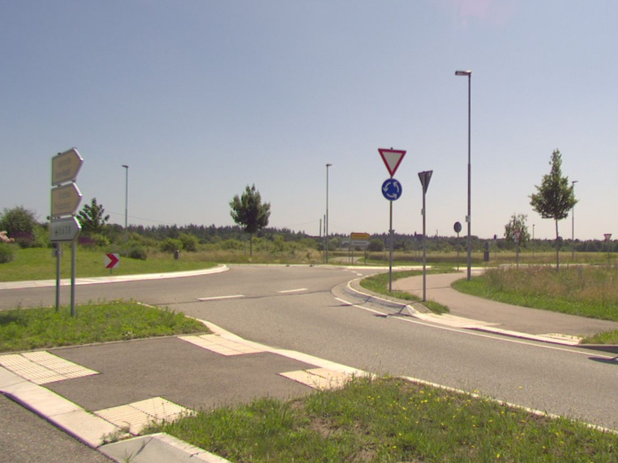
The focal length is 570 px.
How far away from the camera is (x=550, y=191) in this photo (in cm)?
2304

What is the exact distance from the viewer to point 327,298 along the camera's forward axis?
15966 millimetres

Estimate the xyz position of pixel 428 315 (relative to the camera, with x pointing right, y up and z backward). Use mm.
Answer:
(2517, -1730, -11792)

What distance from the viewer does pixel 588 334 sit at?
30.5ft

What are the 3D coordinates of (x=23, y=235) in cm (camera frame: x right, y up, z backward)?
(-1255, -17, -2767)

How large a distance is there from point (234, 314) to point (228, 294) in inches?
190

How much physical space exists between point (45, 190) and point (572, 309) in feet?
36.9

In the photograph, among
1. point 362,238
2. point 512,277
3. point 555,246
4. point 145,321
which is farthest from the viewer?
point 362,238

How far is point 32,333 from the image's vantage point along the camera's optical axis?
8676 millimetres

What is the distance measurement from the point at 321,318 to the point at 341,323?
0.74 metres

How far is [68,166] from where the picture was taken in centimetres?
992

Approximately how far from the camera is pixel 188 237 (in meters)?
75.3

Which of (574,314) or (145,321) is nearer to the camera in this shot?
(145,321)

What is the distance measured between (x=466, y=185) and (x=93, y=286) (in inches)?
531

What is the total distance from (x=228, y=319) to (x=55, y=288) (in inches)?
369

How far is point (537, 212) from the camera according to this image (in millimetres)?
23938

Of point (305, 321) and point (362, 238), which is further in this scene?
point (362, 238)

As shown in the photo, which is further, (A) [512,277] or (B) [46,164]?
(A) [512,277]

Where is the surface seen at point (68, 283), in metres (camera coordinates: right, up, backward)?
(-7.54, -1.63, -19.56)

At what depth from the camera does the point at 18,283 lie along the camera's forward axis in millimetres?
18780

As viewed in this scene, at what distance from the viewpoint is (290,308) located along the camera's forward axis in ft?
43.8

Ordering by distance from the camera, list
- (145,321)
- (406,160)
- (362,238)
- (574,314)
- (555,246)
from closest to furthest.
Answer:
(145,321), (574,314), (406,160), (555,246), (362,238)

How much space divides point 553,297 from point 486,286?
3974 millimetres
